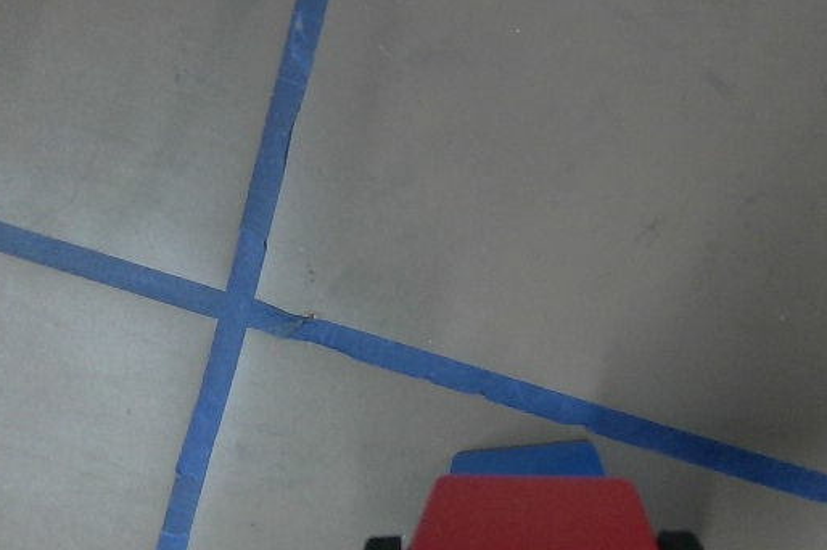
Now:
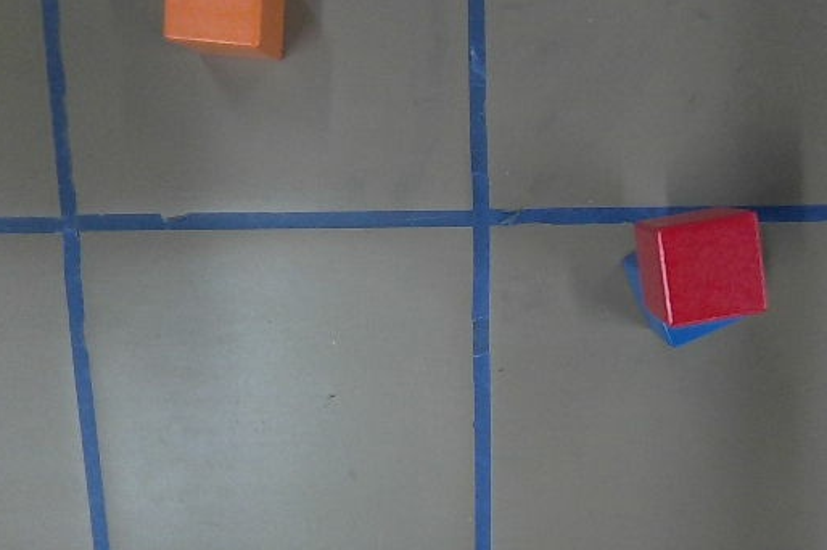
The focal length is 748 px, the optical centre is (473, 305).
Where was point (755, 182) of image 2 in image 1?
[722, 399]
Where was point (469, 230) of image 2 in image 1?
[210, 323]
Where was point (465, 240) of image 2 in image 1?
[200, 337]
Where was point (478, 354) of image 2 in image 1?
[171, 532]
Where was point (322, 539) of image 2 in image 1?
out of view
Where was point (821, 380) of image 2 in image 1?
out of view
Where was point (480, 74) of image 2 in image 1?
[300, 65]
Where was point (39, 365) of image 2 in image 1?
out of view
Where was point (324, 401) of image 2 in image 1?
out of view
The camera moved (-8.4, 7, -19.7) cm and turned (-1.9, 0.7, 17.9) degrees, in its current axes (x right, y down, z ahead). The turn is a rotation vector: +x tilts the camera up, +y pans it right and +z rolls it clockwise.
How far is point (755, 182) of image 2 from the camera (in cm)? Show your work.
Same point in image 1: (722, 399)
Lens distortion: small
With the camera's turn undone = (722, 399) rotated by (1.9, -0.7, -17.9) degrees = (724, 295)
Disparity in y = 295 - 182 = 113 px
Pixels from centre = 295 - 305 = -10 px
Depth = (focal length * move down - pixels from centre * move ahead) / disparity = (748 * 7 - (-10) * (-19.7)) / 113 = (5236 - 197) / 113 = 5039 / 113 = 44.6 cm
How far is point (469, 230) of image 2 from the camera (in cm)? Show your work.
Same point in image 1: (210, 323)
Lens distortion: small
With the camera's turn undone = (210, 323) rotated by (1.9, -0.7, -17.9) degrees = (215, 380)
Disparity in x = 215 - 469 = -254 px
Pixels from centre = 215 - 473 = -258 px
Depth = (focal length * move right - pixels from centre * move ahead) / disparity = (748 * (-8.4) - (-258) * (-19.7)) / (-254) = (-6283.2 - 5082.6) / (-254) = -11365.8 / (-254) = 44.7 cm
